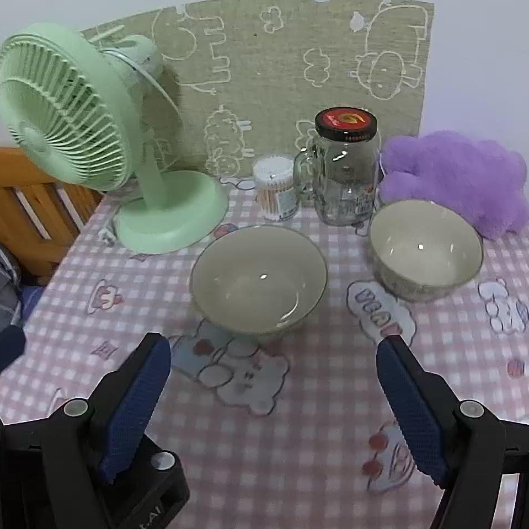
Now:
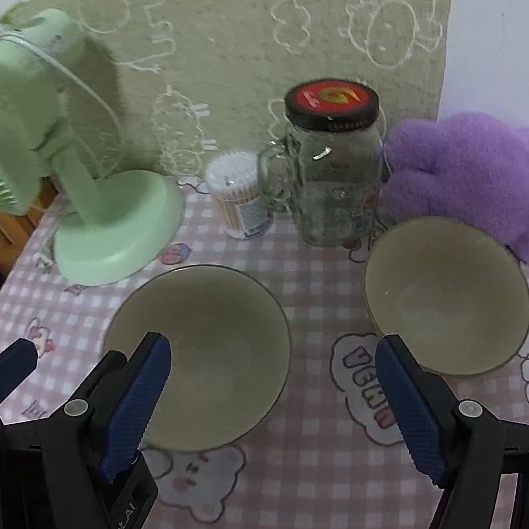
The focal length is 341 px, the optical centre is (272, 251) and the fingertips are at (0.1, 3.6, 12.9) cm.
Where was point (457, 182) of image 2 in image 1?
[431, 178]
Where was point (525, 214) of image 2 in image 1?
[482, 200]
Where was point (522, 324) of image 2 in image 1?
[476, 262]
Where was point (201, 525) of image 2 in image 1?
[257, 419]
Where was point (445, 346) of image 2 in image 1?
[423, 273]
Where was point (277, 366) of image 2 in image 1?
[314, 291]
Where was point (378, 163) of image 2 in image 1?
[375, 167]
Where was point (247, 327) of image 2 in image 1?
[296, 267]
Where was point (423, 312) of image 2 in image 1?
[411, 258]
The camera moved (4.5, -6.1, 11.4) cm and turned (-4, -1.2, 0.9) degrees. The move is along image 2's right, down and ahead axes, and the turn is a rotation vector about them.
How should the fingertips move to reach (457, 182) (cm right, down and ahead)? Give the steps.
Match in image 1: (431, 178)
Lens distortion: too large to triangulate
Depth ≈ 26.8 cm
Right of the camera ≈ 16.5 cm
Down from the camera ≈ -6.2 cm
Offset = (right, down, depth) - fingertips = (16.5, -6.2, 26.8) - (0.1, 3.6, 12.9) = (16.4, -9.8, 13.9) cm
Would the fingertips close on that exact spot? no
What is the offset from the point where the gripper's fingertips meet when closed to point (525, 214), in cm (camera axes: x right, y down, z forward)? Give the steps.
Match in image 1: (482, 200)
Lens distortion: too large to triangulate
Depth ≈ 24.5 cm
Right of the camera ≈ 23.0 cm
Down from the camera ≈ -3.3 cm
Offset = (right, down, depth) - fingertips = (23.0, -3.3, 24.5) - (0.1, 3.6, 12.9) = (22.9, -6.9, 11.6) cm
Would the fingertips close on that exact spot? no
